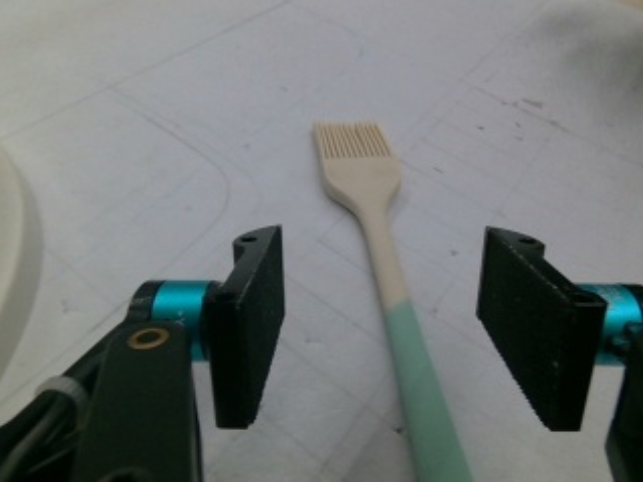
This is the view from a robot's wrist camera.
What is the Euclidean distance between the spot at pixel (63, 234) and the brush @ (388, 291)?
[A] 2.1 in
[B] 4.5 in
[C] 1.0 in
Answer:
[B] 4.5 in
What is the Euclidean distance between the spot at pixel (519, 83) and the spot at pixel (452, 214)?
[A] 2.6 in
[B] 0.8 in
[C] 4.7 in
[D] 1.4 in
Answer:
[C] 4.7 in
What is the Euclidean distance between the spot at pixel (162, 168) and the spot at pixel (416, 295)?
[A] 2.5 in
[B] 1.5 in
[C] 4.5 in
Answer:
[C] 4.5 in
What is the Euclidean distance between the spot at pixel (605, 313) and the spot at pixel (474, 424)?
[A] 2.8 in
[B] 10.1 in
[C] 5.3 in
Answer:
[A] 2.8 in
In terms of depth, which comes first from the camera: the spot at pixel (605, 313) or the brush @ (388, 291)?
[A] the brush @ (388, 291)
[B] the spot at pixel (605, 313)
Answer:
[B] the spot at pixel (605, 313)
Quick one: depth of the spot at pixel (162, 168)?
[A] 3.4 in
[B] 31.3 in
[C] 14.9 in
[D] 7.1 in
Answer:
[D] 7.1 in
